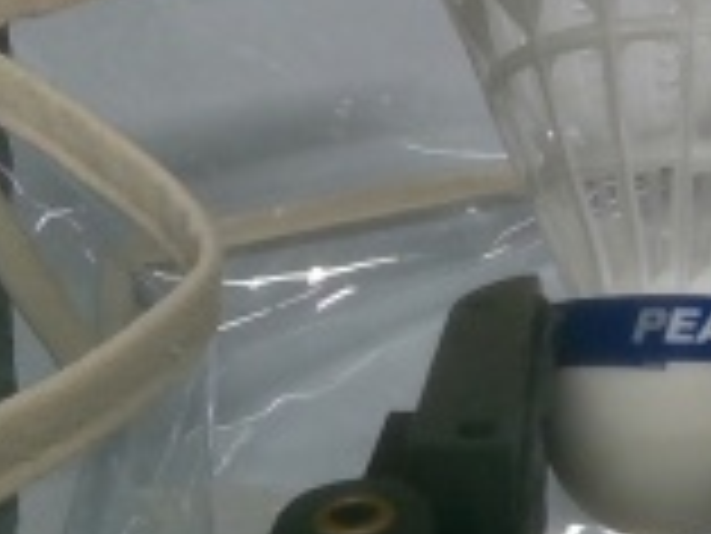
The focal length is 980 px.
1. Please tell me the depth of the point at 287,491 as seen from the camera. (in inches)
11
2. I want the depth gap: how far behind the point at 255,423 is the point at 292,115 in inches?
2
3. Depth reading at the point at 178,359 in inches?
5
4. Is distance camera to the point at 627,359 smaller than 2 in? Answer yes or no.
No
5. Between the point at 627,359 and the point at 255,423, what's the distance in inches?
9
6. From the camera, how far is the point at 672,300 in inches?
3
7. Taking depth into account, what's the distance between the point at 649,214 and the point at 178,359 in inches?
3
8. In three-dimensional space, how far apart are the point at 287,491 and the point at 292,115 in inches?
5
